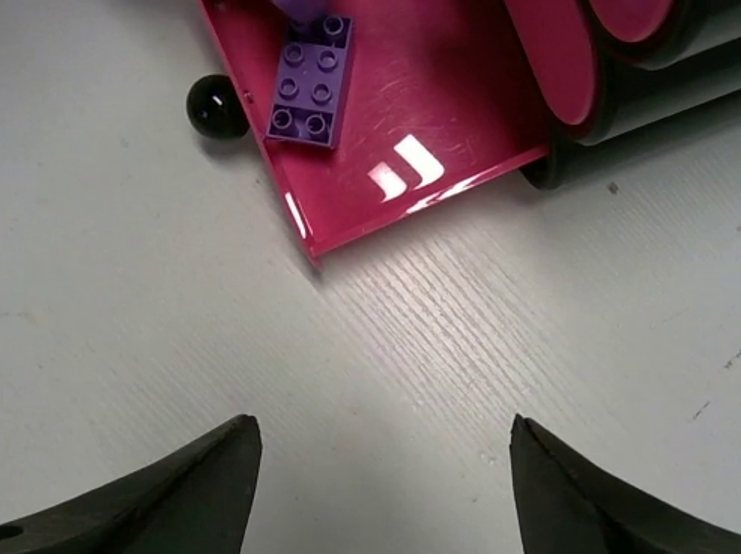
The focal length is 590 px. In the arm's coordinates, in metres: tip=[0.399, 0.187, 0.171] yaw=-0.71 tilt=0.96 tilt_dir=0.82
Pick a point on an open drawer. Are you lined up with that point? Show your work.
Open drawer: at (424, 102)
Going straight down, the gripper lands at: (379, 419)
Offset right in the image ≈ 0.019 m
Offset up in the image ≈ 0.160 m
Image right, in the arm's axes = (cos(yaw), sin(yaw)) = (cos(-0.71), sin(-0.71)) = (0.758, -0.652)
Image up, in the arm's axes = (-sin(yaw), cos(yaw)) = (0.652, 0.758)
Move = offset right × image right + offset up × image up = 0.019 × (0.758, -0.652) + 0.160 × (0.652, 0.758) = (0.119, 0.109) m
Target = tip + move = (0.399, 0.187) + (0.119, 0.109) = (0.518, 0.296) m
Length of the move = √(0.119² + 0.109²) = 0.161 m
Lined up (within 0.02 m)? 0.161 ≥ 0.02, so no
